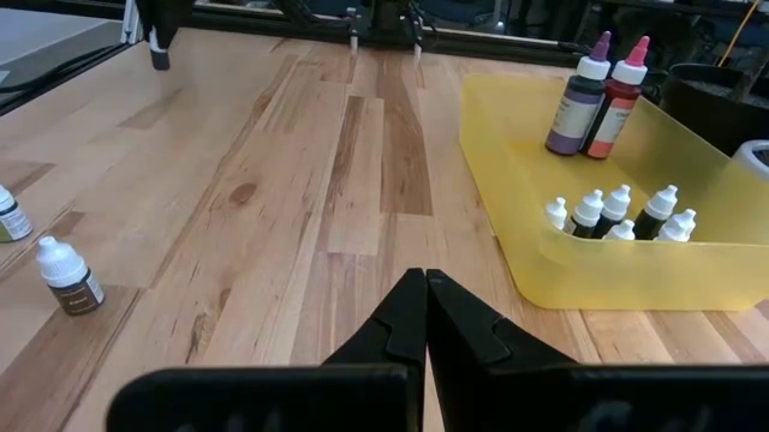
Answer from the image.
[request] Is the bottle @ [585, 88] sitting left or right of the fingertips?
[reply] Right
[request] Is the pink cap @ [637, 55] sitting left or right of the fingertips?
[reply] Right
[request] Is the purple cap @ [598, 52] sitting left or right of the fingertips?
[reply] Right
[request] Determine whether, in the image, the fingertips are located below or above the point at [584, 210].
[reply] Below
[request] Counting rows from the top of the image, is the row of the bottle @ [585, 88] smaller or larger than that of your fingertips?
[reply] Smaller
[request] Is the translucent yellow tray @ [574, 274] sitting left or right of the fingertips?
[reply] Right
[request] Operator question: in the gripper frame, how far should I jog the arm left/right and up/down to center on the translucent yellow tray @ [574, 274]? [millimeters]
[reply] Right 100 mm, down 56 mm
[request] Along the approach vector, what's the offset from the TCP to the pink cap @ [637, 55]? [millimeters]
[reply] Roughly 304 mm
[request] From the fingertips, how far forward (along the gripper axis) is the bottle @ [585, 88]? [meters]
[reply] Roughly 0.297 m
